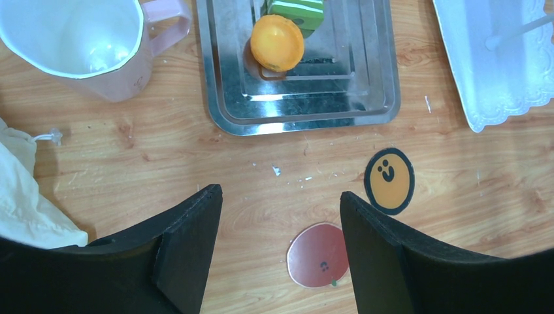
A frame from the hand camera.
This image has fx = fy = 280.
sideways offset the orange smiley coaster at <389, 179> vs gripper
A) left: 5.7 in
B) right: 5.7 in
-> B) right: 5.7 in
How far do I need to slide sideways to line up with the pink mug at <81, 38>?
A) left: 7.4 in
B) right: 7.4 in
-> A) left: 7.4 in
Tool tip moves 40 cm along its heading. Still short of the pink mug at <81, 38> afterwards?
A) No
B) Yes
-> A) No
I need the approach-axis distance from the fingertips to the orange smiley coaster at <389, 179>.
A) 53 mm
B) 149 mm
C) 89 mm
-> B) 149 mm
